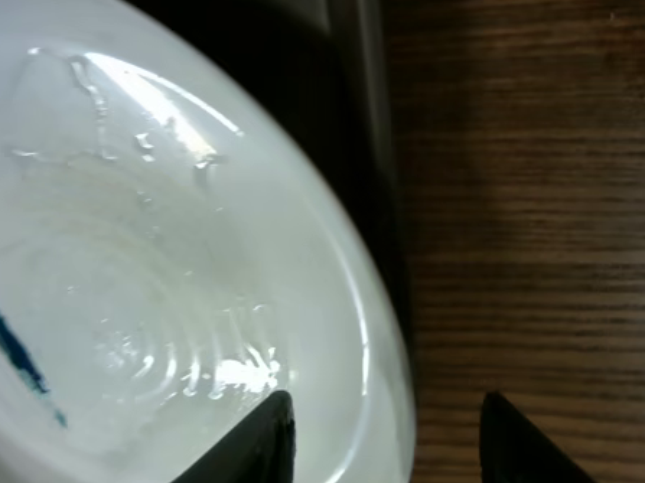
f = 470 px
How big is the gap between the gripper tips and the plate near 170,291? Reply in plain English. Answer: From the end effector fingertips to the plate near 170,291 it is 6.9 cm.
